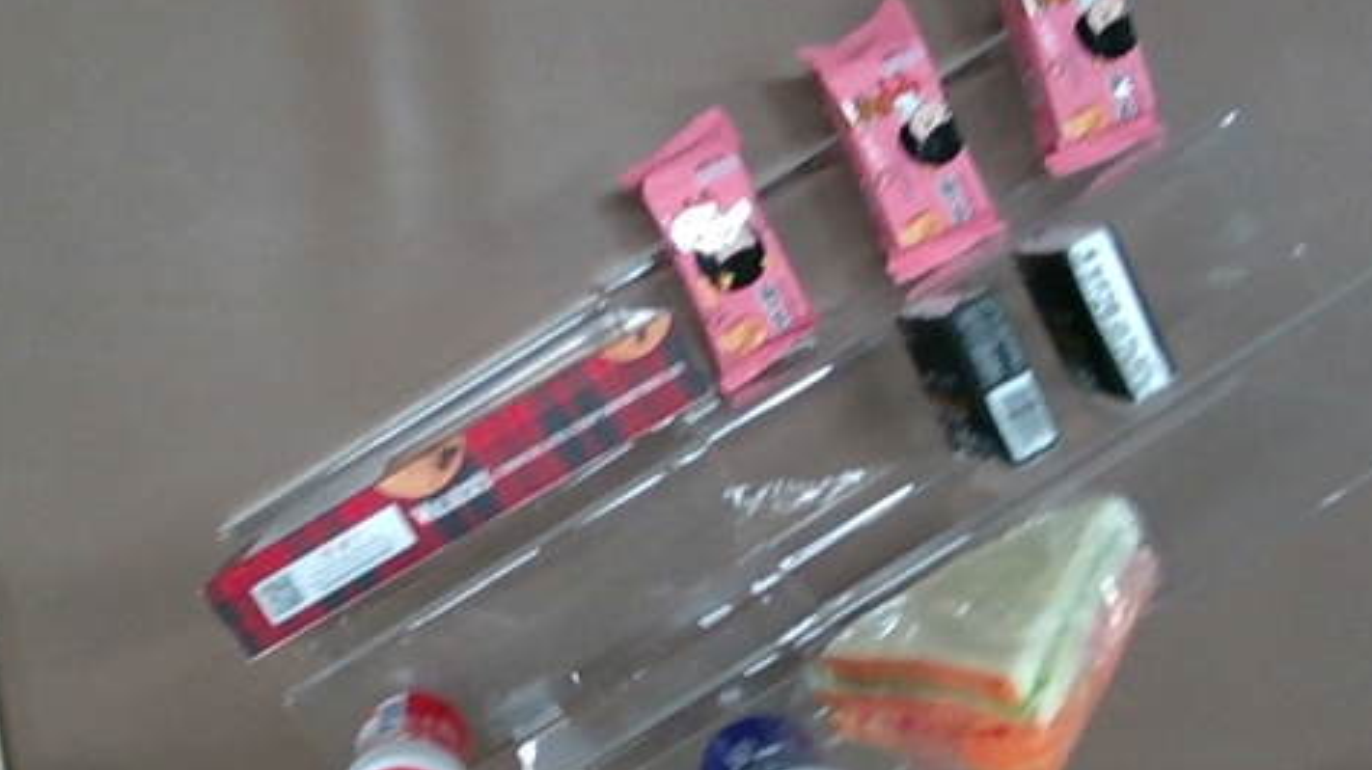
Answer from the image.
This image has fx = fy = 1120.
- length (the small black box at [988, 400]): 7.7 cm
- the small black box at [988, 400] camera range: 45.8 cm
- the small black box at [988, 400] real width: 4.5 cm
